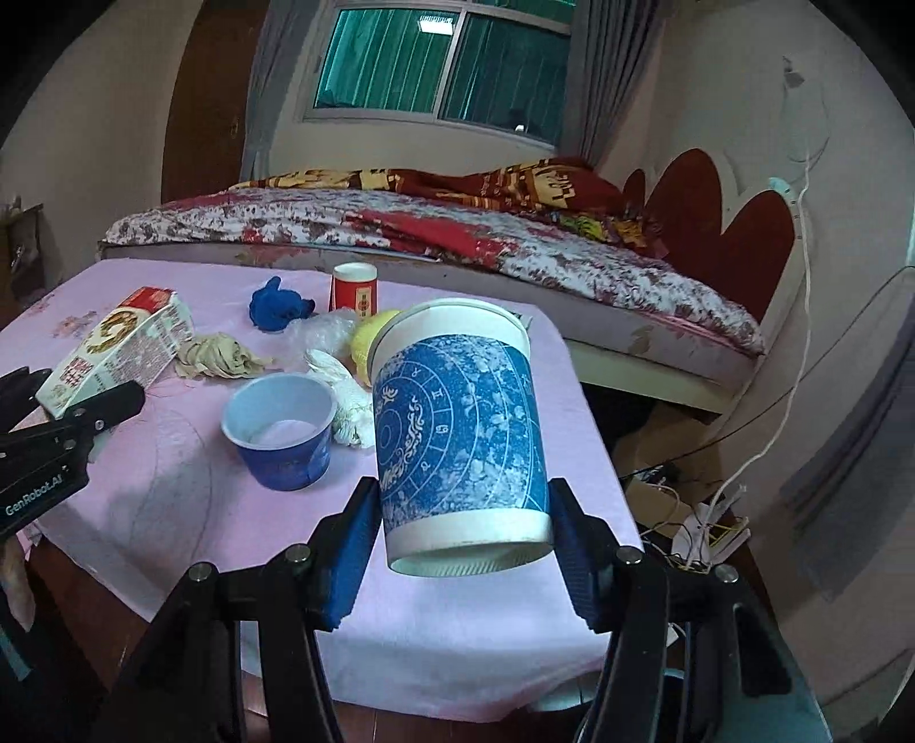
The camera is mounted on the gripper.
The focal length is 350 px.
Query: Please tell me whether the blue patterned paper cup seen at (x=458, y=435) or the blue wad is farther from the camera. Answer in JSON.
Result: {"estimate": "blue wad"}
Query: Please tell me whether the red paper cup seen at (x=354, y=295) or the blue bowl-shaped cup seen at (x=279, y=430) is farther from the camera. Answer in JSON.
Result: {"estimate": "red paper cup"}
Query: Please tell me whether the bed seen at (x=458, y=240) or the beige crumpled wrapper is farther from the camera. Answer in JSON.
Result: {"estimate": "bed"}
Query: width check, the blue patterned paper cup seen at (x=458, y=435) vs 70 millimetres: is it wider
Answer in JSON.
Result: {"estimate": false}
